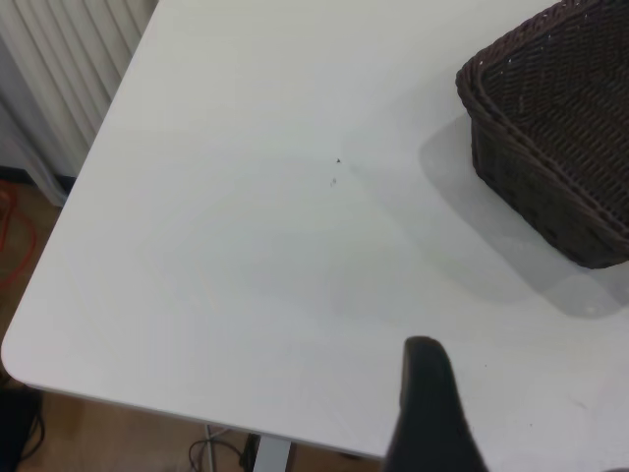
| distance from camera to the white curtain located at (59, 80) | 93.5 centimeters |
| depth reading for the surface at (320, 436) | 40.6 centimeters |
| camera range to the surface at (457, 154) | 51.7 centimeters |
